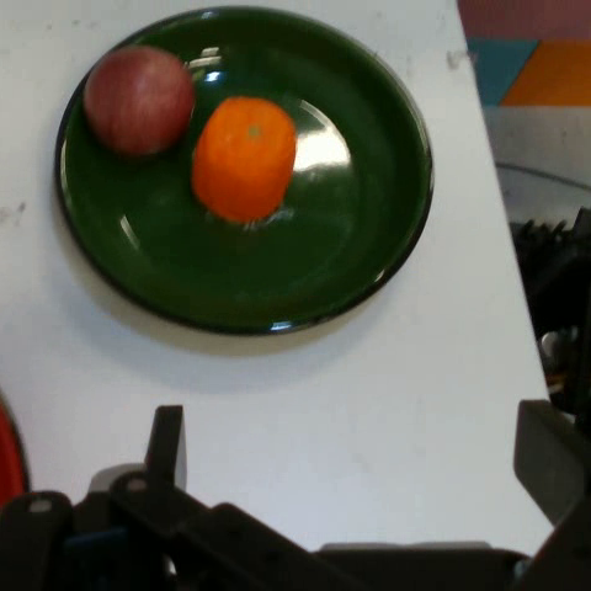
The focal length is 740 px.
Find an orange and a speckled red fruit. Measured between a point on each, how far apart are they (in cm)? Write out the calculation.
Orange: at (246, 150), depth: about 42.6 cm
Speckled red fruit: at (139, 95), depth: about 43.1 cm
Gap across the image: about 7.0 cm
Depth gap = 43.1 - 42.6 = 0.5 cm
Straight-line distance = sqrt(gap across the image^2 + depth gap^2) = sqrt(7.0^2 + 0.5^2) = 7.0 cm
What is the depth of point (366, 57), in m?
0.481
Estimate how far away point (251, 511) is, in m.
0.390
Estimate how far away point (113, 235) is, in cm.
44.7
